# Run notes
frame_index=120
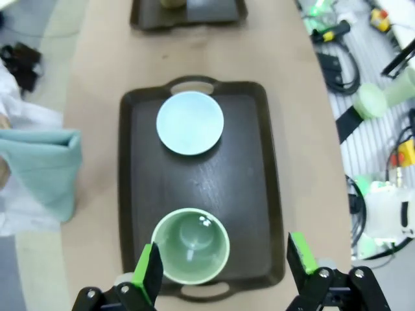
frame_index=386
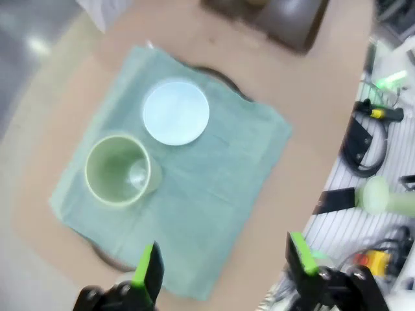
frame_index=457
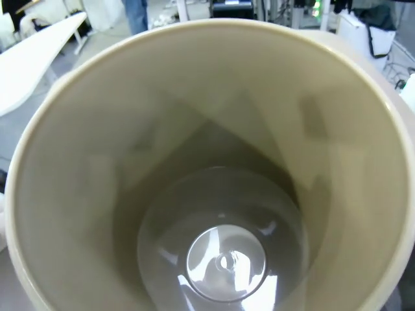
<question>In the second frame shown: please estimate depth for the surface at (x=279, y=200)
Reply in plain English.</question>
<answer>The surface at (x=279, y=200) has a depth from the camera of 0.443 m.</answer>
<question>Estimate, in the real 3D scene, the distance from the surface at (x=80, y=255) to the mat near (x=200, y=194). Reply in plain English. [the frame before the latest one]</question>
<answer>Taking depth into account, the surface at (x=80, y=255) and the mat near (x=200, y=194) are 0.286 m apart.</answer>
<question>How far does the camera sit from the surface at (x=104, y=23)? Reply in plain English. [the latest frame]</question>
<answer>The camera sees the surface at (x=104, y=23) at a depth of 2.919 m.</answer>
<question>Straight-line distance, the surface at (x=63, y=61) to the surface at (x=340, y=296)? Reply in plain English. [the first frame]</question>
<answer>The surface at (x=63, y=61) and the surface at (x=340, y=296) sit about 2.016 m from each other.</answer>
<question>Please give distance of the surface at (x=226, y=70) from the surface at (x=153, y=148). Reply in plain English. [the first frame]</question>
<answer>In the real scene, the surface at (x=226, y=70) and the surface at (x=153, y=148) are separated by 0.225 m, point to point.</answer>
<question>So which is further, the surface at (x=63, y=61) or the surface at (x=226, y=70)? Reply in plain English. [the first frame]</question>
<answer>Between the surface at (x=63, y=61) and the surface at (x=226, y=70), the greater distance from the camera belongs to the surface at (x=63, y=61).</answer>
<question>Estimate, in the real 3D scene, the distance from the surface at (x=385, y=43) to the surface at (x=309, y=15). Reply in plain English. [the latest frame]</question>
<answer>The distance of the surface at (x=385, y=43) from the surface at (x=309, y=15) is about 1.232 m.</answer>
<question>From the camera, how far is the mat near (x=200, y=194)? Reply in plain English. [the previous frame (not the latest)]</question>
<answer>The mat near (x=200, y=194) has a depth from the camera of 0.428 m.</answer>
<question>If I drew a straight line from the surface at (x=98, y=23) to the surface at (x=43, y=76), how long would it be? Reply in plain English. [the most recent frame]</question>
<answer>The distance of the surface at (x=98, y=23) from the surface at (x=43, y=76) is about 3.239 m.</answer>
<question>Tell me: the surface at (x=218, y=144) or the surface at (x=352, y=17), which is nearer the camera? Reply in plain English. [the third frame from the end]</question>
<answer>For the surface at (x=218, y=144) versus the surface at (x=352, y=17), closer to the camera is the surface at (x=218, y=144).</answer>
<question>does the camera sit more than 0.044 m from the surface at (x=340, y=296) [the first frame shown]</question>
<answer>yep</answer>
